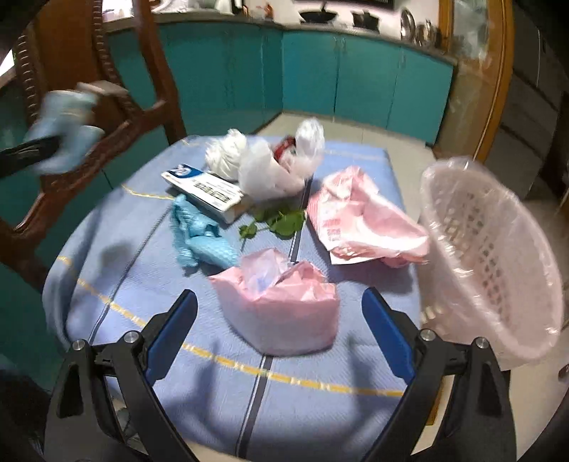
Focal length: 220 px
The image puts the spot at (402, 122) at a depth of 52.0 inches.
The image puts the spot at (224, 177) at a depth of 10.7 inches.
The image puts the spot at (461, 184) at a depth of 9.3 inches.
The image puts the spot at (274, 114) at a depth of 59.1 inches.
